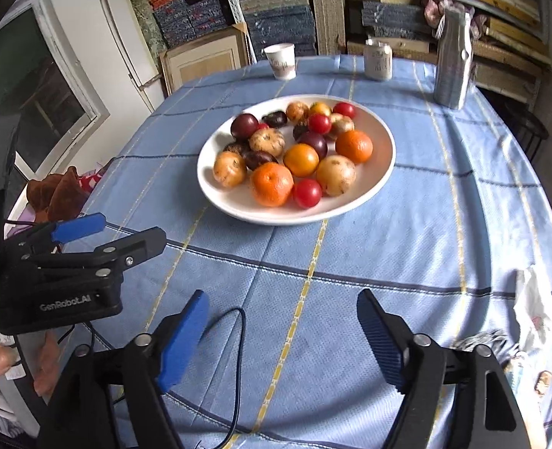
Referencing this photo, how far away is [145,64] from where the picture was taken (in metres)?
1.15

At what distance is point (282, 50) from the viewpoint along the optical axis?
1.422ft

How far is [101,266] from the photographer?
0.09 m

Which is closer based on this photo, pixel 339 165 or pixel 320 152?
pixel 339 165

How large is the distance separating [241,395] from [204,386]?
40mm

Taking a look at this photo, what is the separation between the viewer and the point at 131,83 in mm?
1113

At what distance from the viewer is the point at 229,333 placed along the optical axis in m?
0.21

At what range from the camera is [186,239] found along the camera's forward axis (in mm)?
284

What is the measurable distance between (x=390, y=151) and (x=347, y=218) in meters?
0.10

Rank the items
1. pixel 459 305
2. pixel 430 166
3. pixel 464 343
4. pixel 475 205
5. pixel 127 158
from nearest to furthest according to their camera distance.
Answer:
pixel 464 343, pixel 459 305, pixel 475 205, pixel 430 166, pixel 127 158

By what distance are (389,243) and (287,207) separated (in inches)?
4.66

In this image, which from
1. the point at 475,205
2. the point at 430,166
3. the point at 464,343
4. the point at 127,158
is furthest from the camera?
the point at 127,158

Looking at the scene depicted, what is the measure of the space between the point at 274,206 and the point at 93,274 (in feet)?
0.67

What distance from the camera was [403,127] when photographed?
31.7 centimetres

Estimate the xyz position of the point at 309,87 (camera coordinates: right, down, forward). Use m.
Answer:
(0.071, -0.302, 0.452)

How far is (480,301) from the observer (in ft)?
0.51

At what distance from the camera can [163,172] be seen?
38.4cm

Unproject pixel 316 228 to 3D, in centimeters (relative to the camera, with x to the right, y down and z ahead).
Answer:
(4.4, 0.4, 25.1)

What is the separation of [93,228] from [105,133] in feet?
4.43

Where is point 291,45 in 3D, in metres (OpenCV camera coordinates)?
(0.033, -0.440, 0.454)

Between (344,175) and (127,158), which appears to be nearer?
(344,175)

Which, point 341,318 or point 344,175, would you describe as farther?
point 344,175

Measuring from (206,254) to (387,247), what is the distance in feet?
0.65
